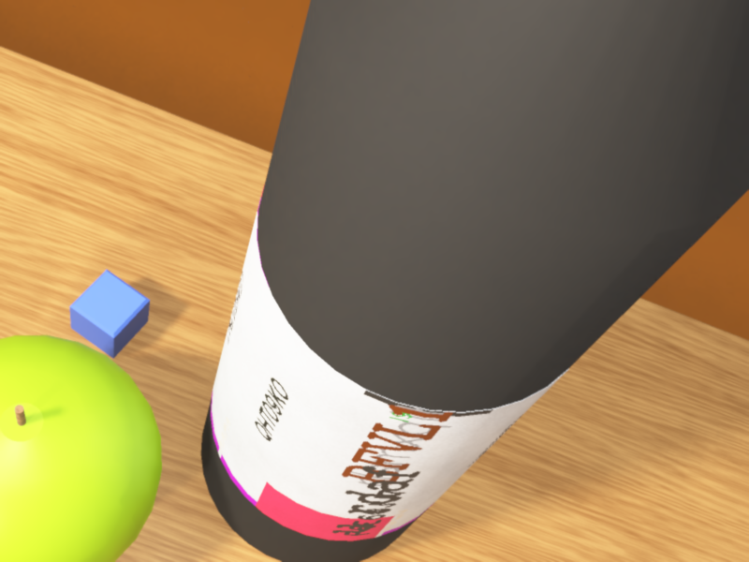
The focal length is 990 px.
depth from camera for the cube at (110, 313)
I need it in mm.
=> ~358 mm
Estimate how far the spot at pixel (265, 421) lies from the cube at (110, 313) in the physical scene. I need it in mm.
=> ~116 mm
How far is the spot at pixel (740, 83) located from the spot at pixel (508, 380) in mm?
=> ~83 mm
how far is it the spot at pixel (639, 389) to the spot at pixel (347, 345)
I need it in mm.
=> ~246 mm
From where this photo was taken, how far away is the spot at pixel (639, 389) in mm?
=> ~421 mm
Where along the depth axis is the spot at pixel (347, 345), counting from the camera in mm?
=> ~208 mm
Is the distance from the camera to the spot at pixel (265, 421) greater than the distance to the spot at pixel (439, 345)? Yes or no?
=> yes
What depth does the camera see the spot at pixel (740, 83) at in mm?
=> ~149 mm
